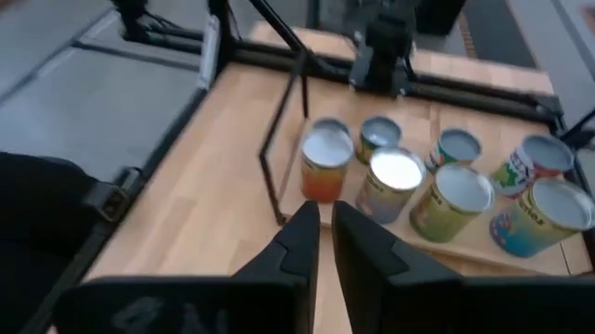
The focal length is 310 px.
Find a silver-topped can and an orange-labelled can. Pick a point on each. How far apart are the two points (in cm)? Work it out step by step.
Silver-topped can: at (395, 175), depth ≈ 36.6 cm
Orange-labelled can: at (327, 144), depth ≈ 38.9 cm
Offset in the image plane ≈ 8.9 cm
Depth offset = 38.9 − 36.6 = 2.3 cm
Total distance = √(offset in the image plane² + depth offset²) = √(8.9² + 2.3²) = 9.2 cm
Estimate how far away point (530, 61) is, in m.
2.008
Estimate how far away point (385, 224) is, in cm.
43.6
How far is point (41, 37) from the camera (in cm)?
205.6
